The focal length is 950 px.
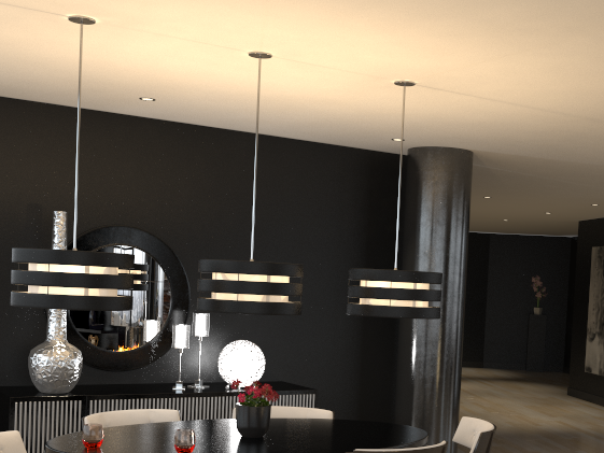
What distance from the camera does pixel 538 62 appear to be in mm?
4769

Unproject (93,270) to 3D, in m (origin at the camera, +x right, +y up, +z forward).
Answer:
(-0.93, -0.20, 4.38)

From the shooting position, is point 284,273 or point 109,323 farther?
point 109,323

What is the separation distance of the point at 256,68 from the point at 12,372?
2.92 metres

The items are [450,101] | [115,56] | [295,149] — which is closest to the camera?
[115,56]

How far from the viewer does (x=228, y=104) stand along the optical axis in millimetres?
6532

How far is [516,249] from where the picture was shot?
18902 millimetres

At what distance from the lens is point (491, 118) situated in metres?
6.38

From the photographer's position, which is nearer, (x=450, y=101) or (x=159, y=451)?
(x=159, y=451)

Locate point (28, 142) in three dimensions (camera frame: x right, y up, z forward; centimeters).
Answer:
(-186, 56, 685)

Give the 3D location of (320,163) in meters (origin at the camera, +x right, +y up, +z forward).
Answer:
(0.16, 0.52, 7.96)

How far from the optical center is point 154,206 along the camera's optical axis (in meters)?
7.27

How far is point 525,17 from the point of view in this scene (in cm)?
402

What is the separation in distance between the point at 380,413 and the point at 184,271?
7.21 ft

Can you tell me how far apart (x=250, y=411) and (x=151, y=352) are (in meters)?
2.49

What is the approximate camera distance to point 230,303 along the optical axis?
4.70 metres

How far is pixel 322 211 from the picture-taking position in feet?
26.1

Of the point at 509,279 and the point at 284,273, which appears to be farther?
the point at 509,279

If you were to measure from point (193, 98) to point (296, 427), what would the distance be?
234 cm

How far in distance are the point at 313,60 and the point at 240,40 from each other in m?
0.48

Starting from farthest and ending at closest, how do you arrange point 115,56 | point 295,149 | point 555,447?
point 555,447, point 295,149, point 115,56

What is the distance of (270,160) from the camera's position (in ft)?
25.4

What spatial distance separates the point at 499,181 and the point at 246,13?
612cm
